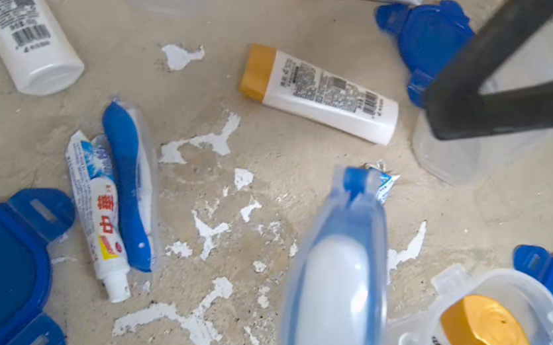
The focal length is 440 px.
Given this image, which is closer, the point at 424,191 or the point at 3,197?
the point at 3,197

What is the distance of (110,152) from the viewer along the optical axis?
292mm

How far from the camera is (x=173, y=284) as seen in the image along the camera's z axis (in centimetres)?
27.6

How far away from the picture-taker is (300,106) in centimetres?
32.8

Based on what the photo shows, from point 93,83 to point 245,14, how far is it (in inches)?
5.03

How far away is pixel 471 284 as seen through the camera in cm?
16.8

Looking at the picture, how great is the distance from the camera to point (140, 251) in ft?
0.876

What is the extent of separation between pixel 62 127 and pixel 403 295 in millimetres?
250

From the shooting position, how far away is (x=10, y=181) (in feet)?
0.918

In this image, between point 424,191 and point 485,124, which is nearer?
point 485,124

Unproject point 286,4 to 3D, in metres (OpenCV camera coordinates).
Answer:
(0.011, -0.129, 0.387)

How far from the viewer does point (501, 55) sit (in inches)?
4.25

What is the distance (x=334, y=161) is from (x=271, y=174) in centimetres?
5.1

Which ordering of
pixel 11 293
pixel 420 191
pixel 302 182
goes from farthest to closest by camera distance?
pixel 420 191 > pixel 302 182 > pixel 11 293

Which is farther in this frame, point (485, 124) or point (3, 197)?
point (3, 197)

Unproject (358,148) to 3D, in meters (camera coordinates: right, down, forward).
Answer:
(0.066, -0.017, 0.349)

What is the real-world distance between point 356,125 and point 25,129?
217mm

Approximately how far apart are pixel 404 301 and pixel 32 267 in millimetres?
235

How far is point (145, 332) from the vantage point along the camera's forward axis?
0.860 ft

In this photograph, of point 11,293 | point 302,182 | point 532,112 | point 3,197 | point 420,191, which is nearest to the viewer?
point 532,112

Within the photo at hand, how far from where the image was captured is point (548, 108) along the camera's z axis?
4.61 inches

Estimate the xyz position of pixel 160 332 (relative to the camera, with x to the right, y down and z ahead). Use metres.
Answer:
(-0.067, 0.089, 0.264)

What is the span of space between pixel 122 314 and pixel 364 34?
287mm
